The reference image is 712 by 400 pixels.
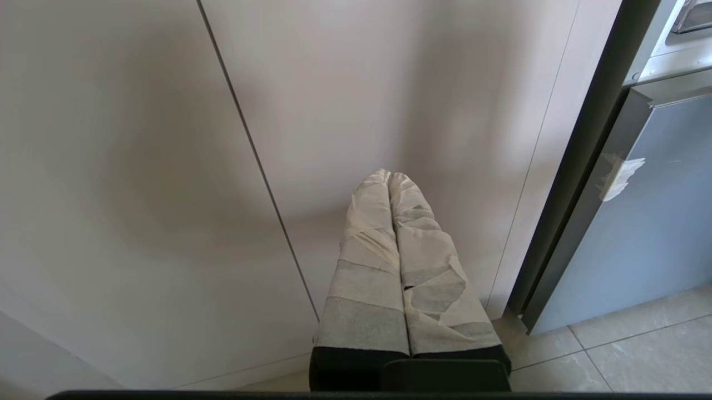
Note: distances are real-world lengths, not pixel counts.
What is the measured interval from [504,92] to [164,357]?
35.14 inches

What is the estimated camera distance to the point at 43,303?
0.606 metres

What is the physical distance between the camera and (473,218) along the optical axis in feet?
2.417

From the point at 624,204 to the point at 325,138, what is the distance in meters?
0.578

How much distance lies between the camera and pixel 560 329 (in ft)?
3.625

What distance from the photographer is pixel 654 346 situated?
3.435ft

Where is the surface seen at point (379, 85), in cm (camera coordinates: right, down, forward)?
(3.1, -15.4, 47.7)

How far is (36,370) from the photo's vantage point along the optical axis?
0.726 m

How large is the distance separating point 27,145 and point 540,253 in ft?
3.200

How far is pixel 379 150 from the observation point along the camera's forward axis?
21.82 inches

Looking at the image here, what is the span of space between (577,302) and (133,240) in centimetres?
104.6

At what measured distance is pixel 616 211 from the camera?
2.241ft

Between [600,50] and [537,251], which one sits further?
[537,251]

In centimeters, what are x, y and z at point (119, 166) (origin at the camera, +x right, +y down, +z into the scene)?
(-30.6, -4.7, 46.6)

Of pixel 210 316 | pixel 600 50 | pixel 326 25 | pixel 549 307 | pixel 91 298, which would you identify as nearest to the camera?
pixel 326 25

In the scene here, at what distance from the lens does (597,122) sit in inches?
24.12

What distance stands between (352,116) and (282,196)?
170 mm

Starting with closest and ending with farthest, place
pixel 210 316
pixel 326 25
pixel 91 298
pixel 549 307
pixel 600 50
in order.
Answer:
pixel 326 25
pixel 600 50
pixel 91 298
pixel 210 316
pixel 549 307

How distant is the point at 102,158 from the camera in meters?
0.452

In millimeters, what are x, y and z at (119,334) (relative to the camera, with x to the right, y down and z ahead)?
(-476, 265, 720)

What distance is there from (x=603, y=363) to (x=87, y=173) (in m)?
1.303
